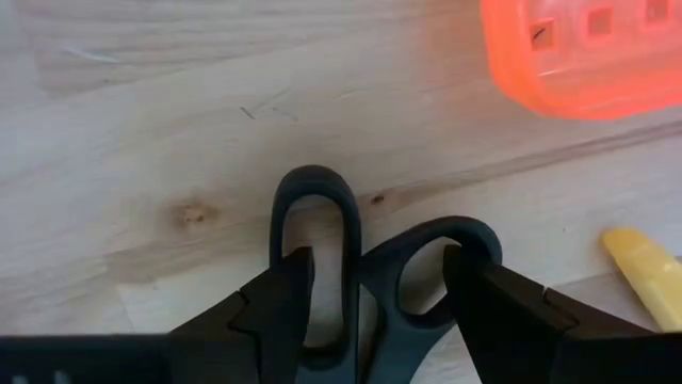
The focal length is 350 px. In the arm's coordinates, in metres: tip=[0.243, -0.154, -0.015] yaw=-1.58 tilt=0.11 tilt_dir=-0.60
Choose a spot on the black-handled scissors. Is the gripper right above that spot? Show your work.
Black-handled scissors: at (352, 267)
Where the gripper would land: (375, 255)
Offset right in the image: about -0.008 m
Offset up in the image: about -0.002 m
Image right, in the arm's axes = (cos(yaw), sin(yaw)) = (cos(-1.58), sin(-1.58)) = (-0.009, -1.000)
Image up, in the arm's axes = (-sin(yaw), cos(yaw)) = (1.000, -0.009)
Move = offset right * image right + offset up * image up = -0.008 * (-0.009, -1.000) + (-0.002) * (1.000, -0.009) = (-0.002, 0.008) m
Goal = tip + move = (0.243, -0.154) + (-0.002, 0.008) = (0.241, -0.146) m
Distance to move = sqrt((-0.002)^2 + 0.008^2) = 0.008 m
Lined up (within 0.02 m)? 0.008 < 0.02, so yes
